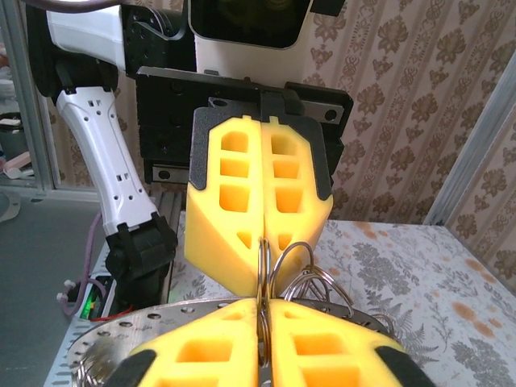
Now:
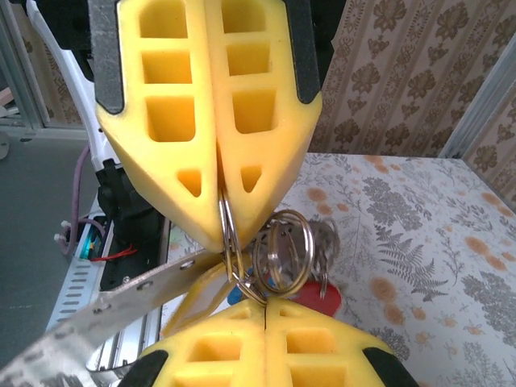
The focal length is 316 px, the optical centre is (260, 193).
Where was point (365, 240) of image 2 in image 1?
[357, 304]
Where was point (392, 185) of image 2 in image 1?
[380, 250]
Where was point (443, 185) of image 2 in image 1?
[428, 250]
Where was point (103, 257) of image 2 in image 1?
[103, 317]
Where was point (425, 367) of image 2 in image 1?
out of view
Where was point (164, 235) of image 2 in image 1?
[163, 296]
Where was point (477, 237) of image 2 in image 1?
[464, 303]
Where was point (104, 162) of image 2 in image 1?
[118, 226]
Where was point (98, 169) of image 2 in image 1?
[112, 233]
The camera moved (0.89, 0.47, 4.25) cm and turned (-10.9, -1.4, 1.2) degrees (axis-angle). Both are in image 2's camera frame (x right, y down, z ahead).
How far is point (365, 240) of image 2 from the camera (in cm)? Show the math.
Same point in image 1: (357, 304)
Lens distortion: small
With the camera's turn undone = (357, 304) rotated by (10.9, 1.4, -1.2) degrees = (362, 239)
Parallax in x = 362 - 365 = -3 px, too small to triangulate
Depth ≈ 54.6 cm
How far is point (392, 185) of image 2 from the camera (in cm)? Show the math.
Same point in image 1: (380, 250)
Lens distortion: small
With the camera's turn undone = (380, 250) rotated by (10.9, 1.4, -1.2) degrees = (388, 187)
Parallax in x = 388 - 392 = -4 px, too small to triangulate
Depth ≈ 67.8 cm
